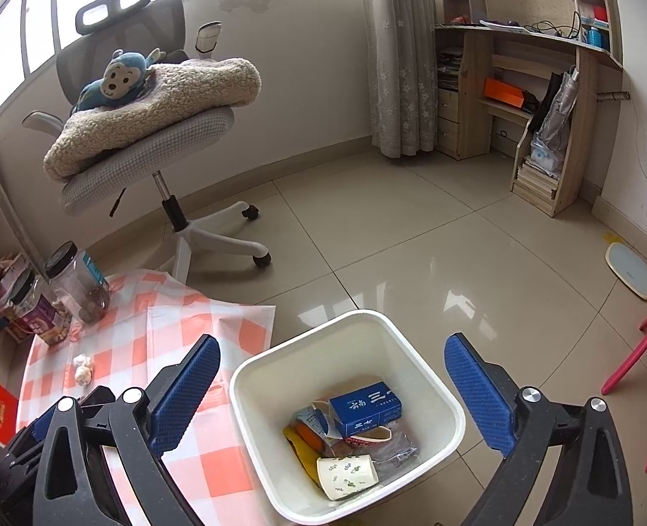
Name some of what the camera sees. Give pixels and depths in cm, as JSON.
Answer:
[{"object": "patterned paper cup", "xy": [345, 477], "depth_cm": 32.3}, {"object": "blue carton", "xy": [366, 407], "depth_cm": 39.7}]

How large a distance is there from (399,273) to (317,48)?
1.090 m

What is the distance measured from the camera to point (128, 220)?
1.161m

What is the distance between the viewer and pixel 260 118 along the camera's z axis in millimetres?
1157

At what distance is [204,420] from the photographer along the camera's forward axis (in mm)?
281

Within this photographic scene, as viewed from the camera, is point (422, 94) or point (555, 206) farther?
point (422, 94)

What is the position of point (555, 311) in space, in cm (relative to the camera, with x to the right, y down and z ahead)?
(63.8, 13.7, 55.6)

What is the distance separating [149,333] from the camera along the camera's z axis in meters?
0.391

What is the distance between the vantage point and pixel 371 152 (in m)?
1.438

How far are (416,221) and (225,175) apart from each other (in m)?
0.924

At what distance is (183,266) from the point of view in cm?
79.6

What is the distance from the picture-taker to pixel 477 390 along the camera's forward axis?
0.078m

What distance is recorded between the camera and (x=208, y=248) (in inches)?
33.08

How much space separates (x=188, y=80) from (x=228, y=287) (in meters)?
0.604

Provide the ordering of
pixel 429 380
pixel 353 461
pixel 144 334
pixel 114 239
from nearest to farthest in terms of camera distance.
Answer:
1. pixel 429 380
2. pixel 353 461
3. pixel 144 334
4. pixel 114 239

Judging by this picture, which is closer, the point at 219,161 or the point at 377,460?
the point at 377,460

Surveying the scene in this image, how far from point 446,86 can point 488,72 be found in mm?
277

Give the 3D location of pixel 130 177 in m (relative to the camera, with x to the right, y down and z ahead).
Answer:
(-0.401, -0.174, 0.452)
